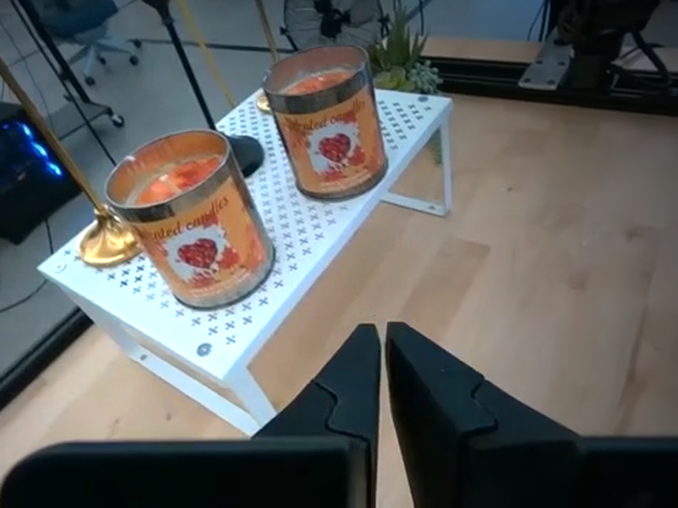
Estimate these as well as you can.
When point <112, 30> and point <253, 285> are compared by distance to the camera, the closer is point <253, 285>.
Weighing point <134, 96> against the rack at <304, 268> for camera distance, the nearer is the rack at <304, 268>.
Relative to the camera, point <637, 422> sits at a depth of 32.6 centimetres.
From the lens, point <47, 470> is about 3.5 centimetres away.
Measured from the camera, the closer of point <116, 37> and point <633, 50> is point <633, 50>.
